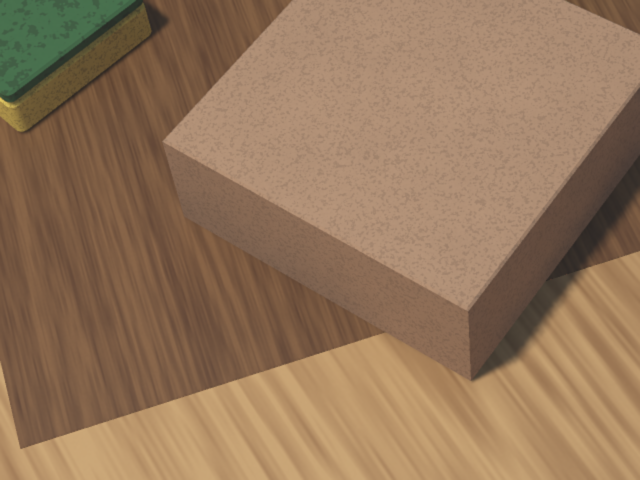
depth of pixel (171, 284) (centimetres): 55.9
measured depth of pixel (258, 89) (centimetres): 54.4
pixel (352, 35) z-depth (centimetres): 55.4
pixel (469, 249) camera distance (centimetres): 50.1
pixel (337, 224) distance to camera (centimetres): 51.1
